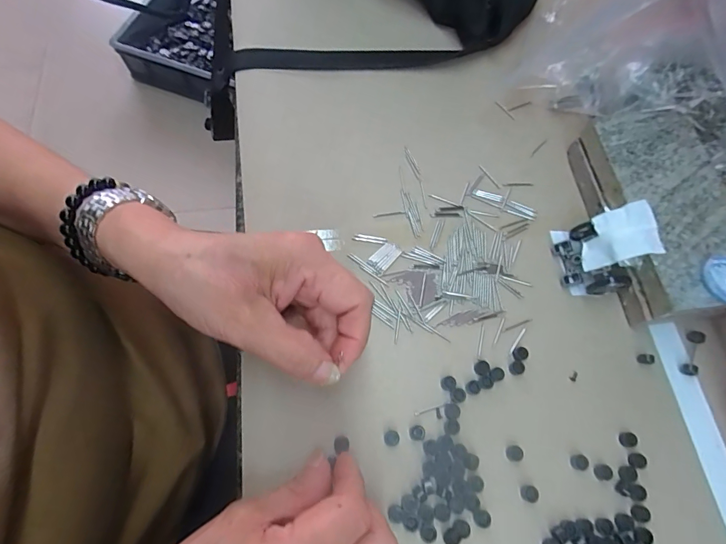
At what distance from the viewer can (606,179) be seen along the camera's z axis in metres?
0.30

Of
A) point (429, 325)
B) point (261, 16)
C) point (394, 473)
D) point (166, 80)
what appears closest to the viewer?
point (394, 473)

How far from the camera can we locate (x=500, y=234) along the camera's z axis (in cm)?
30.7

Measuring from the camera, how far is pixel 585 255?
286 mm

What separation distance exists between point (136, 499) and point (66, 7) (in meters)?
1.94

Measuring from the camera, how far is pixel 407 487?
0.784 ft

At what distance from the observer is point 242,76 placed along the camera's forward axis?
36.2 centimetres

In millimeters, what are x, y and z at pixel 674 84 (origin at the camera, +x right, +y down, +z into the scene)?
(239, -143, 317)

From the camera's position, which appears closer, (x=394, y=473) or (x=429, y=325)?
(x=394, y=473)

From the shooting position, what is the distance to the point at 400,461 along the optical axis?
24.6cm

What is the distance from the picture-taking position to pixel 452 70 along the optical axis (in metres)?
0.37

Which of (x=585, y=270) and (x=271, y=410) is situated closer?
(x=271, y=410)

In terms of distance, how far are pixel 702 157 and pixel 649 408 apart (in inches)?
7.20

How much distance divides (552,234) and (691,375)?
127 mm

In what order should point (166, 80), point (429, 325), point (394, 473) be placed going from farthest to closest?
point (166, 80) → point (429, 325) → point (394, 473)

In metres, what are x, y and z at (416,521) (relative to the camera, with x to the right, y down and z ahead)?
(0.030, 0.139, 0.231)

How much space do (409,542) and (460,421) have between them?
72 millimetres

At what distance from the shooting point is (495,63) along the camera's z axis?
35.9 centimetres

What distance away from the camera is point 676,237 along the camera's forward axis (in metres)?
0.27

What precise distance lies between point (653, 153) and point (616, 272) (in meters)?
0.10

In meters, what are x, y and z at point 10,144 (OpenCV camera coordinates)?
(-0.228, -0.082, 0.267)

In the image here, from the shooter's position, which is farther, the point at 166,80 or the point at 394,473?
the point at 166,80

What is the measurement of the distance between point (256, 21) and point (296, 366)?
0.41 m
